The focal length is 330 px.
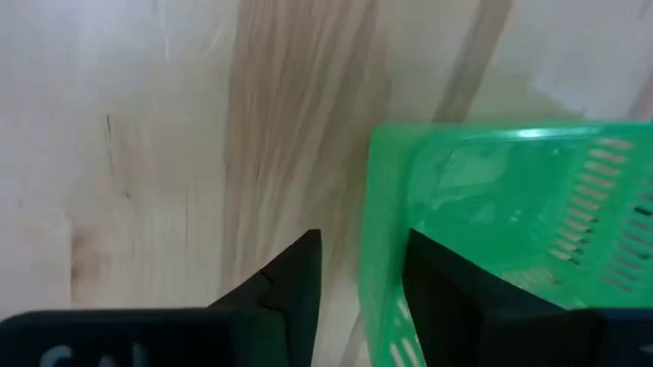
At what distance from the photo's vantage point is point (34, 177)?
0.114 m

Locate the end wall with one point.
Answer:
(380,234)

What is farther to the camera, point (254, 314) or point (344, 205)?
point (344, 205)

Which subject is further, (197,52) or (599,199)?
(599,199)

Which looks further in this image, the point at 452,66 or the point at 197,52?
the point at 452,66

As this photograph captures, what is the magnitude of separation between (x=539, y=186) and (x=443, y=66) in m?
0.088

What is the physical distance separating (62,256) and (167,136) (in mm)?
64

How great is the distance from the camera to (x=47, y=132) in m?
0.109

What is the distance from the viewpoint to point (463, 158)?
0.156 metres

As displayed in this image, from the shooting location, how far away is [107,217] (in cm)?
12.6

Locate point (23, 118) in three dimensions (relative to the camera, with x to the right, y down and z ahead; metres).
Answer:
(-0.099, -0.022, 0.106)

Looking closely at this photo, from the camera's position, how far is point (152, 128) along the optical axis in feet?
0.388

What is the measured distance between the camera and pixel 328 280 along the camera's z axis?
6.70 inches

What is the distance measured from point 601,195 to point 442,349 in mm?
157

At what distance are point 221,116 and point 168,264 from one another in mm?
69

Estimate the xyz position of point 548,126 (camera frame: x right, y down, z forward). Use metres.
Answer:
(0.107, -0.029, 0.160)

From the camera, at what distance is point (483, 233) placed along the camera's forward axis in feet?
0.578

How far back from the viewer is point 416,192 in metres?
0.155
